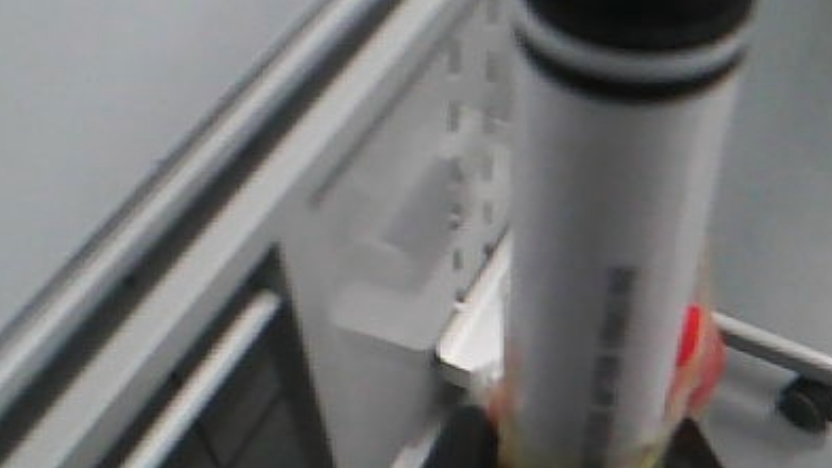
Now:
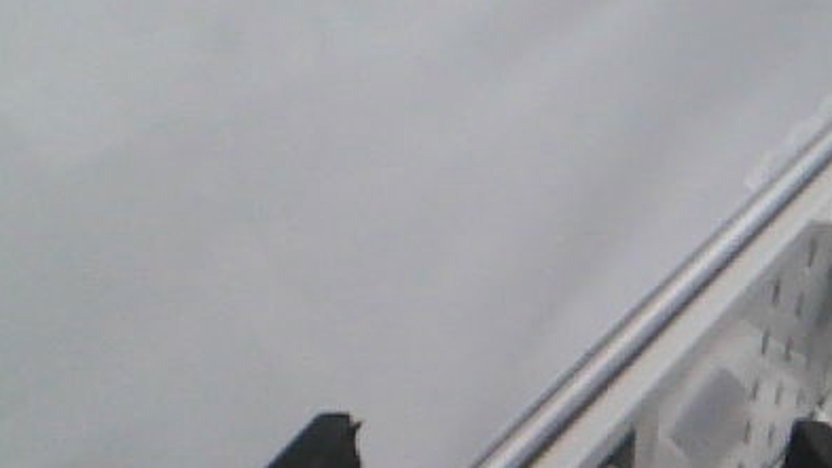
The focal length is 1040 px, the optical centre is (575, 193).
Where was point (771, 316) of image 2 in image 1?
[455, 85]
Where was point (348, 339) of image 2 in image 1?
out of view
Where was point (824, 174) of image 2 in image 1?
out of view
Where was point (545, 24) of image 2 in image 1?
out of view
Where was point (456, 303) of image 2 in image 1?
out of view
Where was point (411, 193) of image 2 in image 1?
out of view
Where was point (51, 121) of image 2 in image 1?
out of view
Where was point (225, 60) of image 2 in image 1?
out of view
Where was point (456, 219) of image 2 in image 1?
out of view
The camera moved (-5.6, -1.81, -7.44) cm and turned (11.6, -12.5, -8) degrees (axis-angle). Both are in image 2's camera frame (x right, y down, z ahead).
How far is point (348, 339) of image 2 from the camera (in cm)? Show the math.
Same point in image 1: out of view, so can't triangulate
Estimated depth ~ 26.2 cm
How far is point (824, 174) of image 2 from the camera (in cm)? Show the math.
Same point in image 1: out of view, so can't triangulate
Estimated depth ~ 55.4 cm
